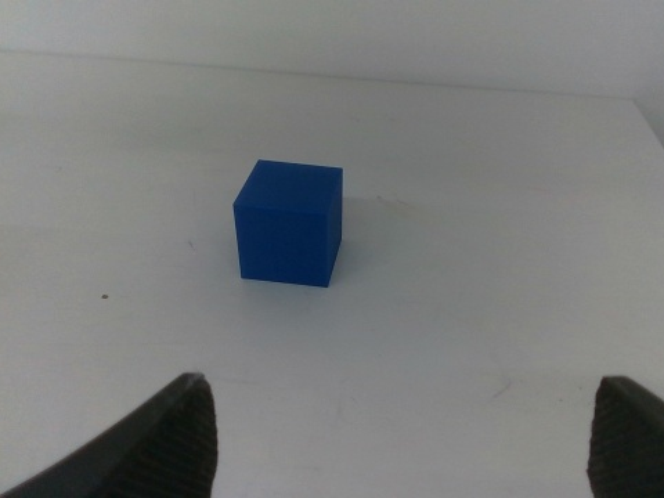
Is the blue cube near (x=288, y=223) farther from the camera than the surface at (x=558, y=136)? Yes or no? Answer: no
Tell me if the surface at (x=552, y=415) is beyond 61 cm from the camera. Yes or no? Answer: no
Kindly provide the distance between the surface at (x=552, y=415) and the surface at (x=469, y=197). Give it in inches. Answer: about 7.8 in
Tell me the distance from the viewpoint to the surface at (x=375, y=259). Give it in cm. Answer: about 39.2 cm
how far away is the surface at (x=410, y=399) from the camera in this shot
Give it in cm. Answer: about 30.4 cm
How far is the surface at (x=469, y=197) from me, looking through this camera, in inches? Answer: about 17.9 in
